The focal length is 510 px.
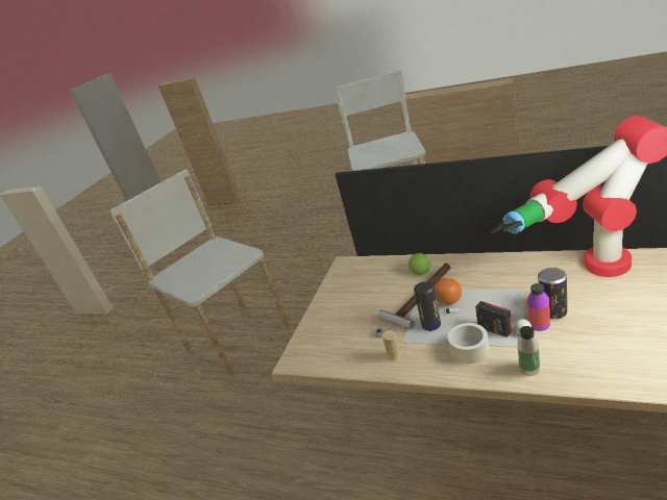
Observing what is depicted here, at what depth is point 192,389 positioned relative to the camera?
2.430 metres

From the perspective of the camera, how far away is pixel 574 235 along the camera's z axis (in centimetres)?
171.5

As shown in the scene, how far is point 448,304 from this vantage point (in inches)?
56.63

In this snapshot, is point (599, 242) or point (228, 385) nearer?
point (599, 242)

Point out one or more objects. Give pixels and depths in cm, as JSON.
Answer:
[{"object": "can", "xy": [554, 291], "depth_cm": 125.9}, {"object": "bottle", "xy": [538, 308], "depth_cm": 125.3}, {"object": "cylinder", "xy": [391, 345], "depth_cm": 130.1}]

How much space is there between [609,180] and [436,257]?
1.835ft

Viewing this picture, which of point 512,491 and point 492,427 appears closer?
point 512,491

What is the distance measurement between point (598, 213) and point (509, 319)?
36.1 cm

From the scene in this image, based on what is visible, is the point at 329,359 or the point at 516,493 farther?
the point at 516,493

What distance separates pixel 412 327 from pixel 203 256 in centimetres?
142.4

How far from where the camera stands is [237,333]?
270.9 centimetres

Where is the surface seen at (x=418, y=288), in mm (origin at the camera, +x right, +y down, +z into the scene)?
(222, 99, 1339)

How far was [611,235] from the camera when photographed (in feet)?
4.419

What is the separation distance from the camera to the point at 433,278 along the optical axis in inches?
60.66

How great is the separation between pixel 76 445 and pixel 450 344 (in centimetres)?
189.5

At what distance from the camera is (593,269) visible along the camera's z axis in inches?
55.31

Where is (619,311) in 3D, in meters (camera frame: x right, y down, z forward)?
(0.712, 0.154, 1.277)

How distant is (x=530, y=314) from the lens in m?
1.277
